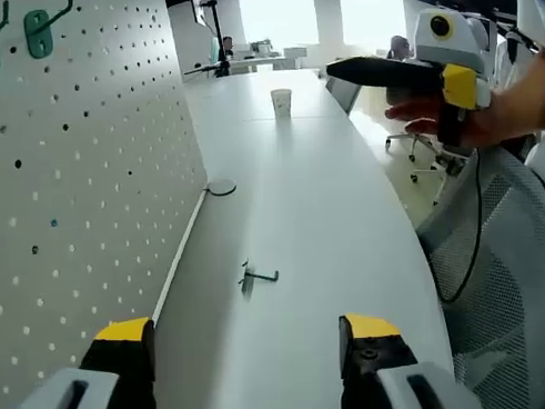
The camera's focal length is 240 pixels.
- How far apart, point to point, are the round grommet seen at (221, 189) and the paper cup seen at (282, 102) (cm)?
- 42.1 cm
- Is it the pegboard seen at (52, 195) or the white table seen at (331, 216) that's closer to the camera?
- the pegboard
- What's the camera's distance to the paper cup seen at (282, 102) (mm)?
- 702 mm
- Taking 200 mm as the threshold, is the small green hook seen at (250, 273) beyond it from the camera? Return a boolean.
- true
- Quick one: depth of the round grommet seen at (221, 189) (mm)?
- 433 mm
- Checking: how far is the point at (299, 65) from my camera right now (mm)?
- 3188 mm
